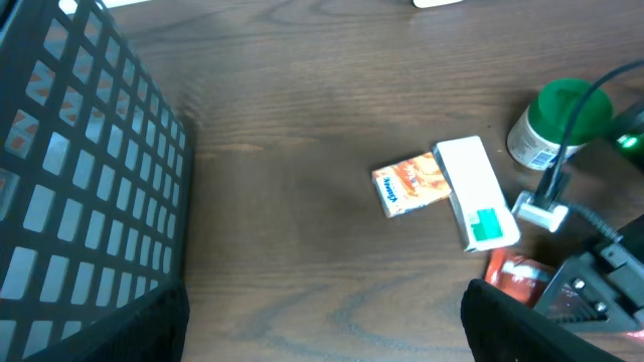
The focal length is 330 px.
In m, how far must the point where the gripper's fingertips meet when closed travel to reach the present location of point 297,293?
0.277

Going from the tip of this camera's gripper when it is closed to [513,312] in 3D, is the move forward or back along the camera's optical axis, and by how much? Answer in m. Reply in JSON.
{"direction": "back", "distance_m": 0.024}

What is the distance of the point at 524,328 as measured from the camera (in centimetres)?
6.6

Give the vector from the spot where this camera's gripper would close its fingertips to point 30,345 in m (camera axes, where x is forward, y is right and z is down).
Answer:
(0.074, -0.152, 0.052)

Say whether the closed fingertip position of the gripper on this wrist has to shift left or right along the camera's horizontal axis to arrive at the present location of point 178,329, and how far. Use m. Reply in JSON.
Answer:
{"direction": "left", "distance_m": 0.039}

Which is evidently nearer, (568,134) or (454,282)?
(568,134)

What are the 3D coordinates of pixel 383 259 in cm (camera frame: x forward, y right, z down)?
(35.9, 6.5, 8.6)

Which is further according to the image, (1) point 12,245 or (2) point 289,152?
(2) point 289,152

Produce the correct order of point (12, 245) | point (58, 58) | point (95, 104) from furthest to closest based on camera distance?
point (95, 104) → point (58, 58) → point (12, 245)

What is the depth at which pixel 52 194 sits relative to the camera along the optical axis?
0.633 feet

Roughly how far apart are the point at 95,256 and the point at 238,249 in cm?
17.2

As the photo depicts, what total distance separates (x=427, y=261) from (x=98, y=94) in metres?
0.337

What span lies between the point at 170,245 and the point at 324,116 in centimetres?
24.7

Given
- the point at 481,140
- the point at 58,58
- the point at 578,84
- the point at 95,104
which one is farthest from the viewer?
the point at 481,140

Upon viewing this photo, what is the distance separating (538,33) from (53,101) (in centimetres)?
55.6

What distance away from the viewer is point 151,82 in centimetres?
32.7

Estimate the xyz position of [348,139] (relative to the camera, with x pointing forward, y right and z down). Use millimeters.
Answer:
(424, 31, -54)

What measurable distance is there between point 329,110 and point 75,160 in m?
0.300

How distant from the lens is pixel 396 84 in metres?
0.448

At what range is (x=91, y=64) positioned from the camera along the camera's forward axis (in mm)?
235

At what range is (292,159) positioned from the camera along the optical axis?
1.386ft

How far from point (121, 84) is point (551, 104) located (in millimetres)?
398

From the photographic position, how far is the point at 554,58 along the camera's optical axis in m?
0.434

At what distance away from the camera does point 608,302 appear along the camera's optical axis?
0.884 ft

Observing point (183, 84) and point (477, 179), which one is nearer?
point (477, 179)

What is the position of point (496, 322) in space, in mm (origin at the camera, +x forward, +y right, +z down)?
(77, 41, 33)

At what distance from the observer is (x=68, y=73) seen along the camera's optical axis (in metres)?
0.213
